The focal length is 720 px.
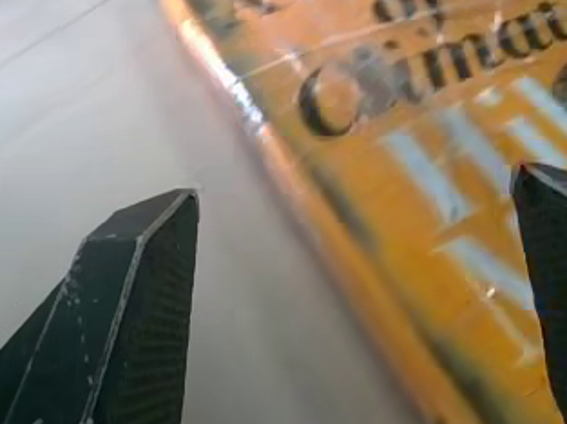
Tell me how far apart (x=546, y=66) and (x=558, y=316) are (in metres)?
0.12

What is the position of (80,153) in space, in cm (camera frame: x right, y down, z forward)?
(-6.0, -1.8, 21.2)

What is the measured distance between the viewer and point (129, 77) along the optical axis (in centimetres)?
23.4

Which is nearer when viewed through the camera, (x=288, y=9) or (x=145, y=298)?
(x=145, y=298)

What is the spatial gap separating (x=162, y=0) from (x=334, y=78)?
8.7cm

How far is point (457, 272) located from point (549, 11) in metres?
0.10

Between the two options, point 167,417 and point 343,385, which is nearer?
point 167,417

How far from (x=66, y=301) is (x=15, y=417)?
0.01 metres

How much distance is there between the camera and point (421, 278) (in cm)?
15.3

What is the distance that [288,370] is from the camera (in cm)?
16.1

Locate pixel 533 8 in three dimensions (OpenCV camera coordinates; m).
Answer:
(0.076, -0.062, 0.212)

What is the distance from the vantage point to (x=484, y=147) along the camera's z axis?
177mm

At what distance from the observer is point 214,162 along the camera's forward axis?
0.676 feet

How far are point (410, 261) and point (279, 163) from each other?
46mm

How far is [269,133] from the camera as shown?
189mm

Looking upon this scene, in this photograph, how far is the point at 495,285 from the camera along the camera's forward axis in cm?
15.1

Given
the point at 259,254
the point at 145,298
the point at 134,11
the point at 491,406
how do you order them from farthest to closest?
the point at 134,11 > the point at 259,254 > the point at 491,406 > the point at 145,298

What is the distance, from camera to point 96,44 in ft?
0.81

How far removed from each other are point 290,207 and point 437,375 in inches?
2.69

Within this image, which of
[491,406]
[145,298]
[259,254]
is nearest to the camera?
[145,298]

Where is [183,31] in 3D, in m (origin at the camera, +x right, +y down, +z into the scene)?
(-0.033, -0.060, 0.233)

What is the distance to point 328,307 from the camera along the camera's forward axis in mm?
172

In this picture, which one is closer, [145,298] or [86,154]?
[145,298]
